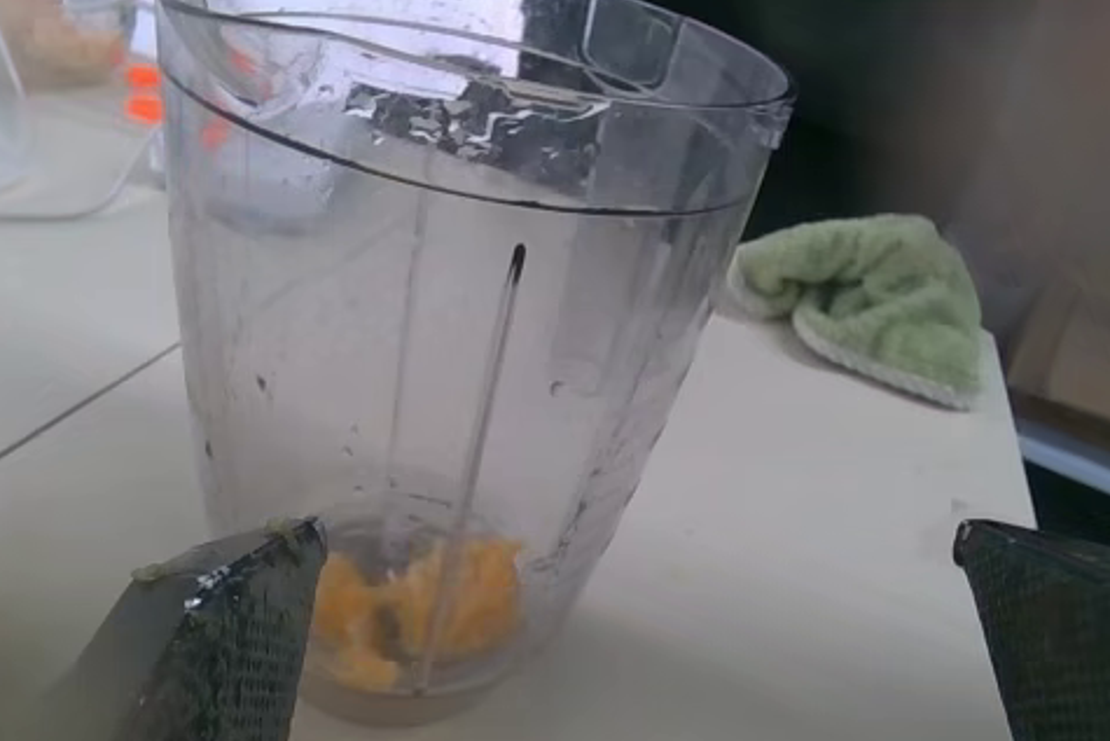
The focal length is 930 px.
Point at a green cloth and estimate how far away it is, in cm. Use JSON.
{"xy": [877, 293], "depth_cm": 49.0}
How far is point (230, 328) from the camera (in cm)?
19.0
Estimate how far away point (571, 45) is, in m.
0.237
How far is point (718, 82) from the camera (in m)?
0.225
